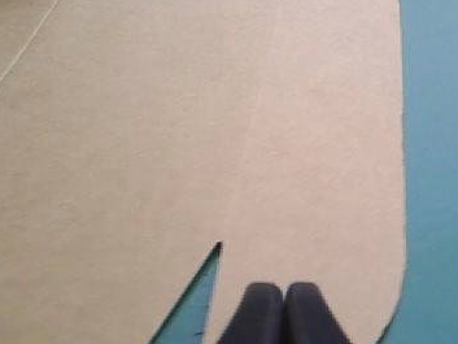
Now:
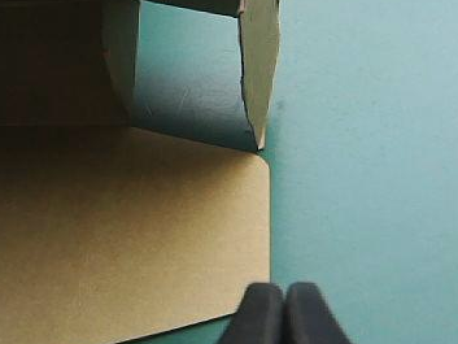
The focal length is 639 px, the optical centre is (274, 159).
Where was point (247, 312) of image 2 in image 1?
on the gripper
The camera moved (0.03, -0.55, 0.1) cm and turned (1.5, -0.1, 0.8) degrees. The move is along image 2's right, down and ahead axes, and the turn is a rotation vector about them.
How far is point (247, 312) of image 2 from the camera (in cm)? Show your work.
Match in image 1: it moves with the camera, so can't triangulate
Depth ≈ 10.5 cm
